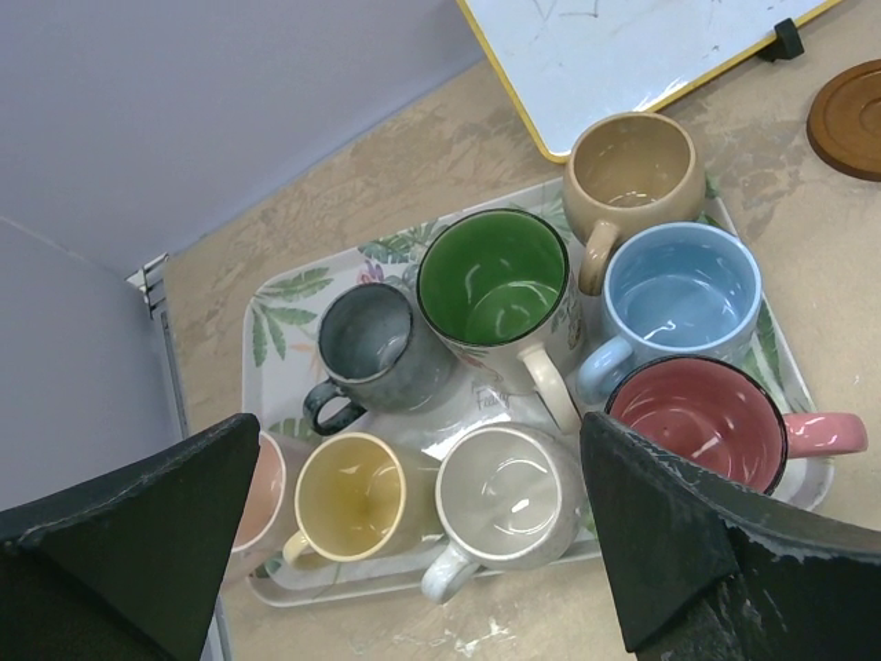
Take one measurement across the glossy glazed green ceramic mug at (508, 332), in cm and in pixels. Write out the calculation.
True size ≈ 8.9 cm
Endpoints: (474, 367), (571, 270)
Size in the image = √((571 - 474)² + (367 - 270)²) = 137 px
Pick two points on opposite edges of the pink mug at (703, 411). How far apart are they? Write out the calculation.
True size ≈ 10.2 cm
Endpoints: (625, 380), (815, 456)
Size in the image = √((815 - 625)² + (456 - 380)²) = 205 px
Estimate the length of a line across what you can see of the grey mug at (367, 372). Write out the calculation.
True size ≈ 9.2 cm
Endpoints: (324, 316), (397, 411)
Size in the image = √((397 - 324)² + (411 - 316)²) = 120 px
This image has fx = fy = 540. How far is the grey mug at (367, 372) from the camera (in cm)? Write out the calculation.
Depth = focal length · true size / size in the image = 540 · 9.2 / 120 = 41.4 cm
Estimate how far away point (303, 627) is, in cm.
42.6
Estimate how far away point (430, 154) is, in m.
0.561
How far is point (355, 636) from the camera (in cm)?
41.0
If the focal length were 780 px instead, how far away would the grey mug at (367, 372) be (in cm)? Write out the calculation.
Depth = focal length · true size / size in the image = 780 · 9.2 / 120 = 59.8 cm
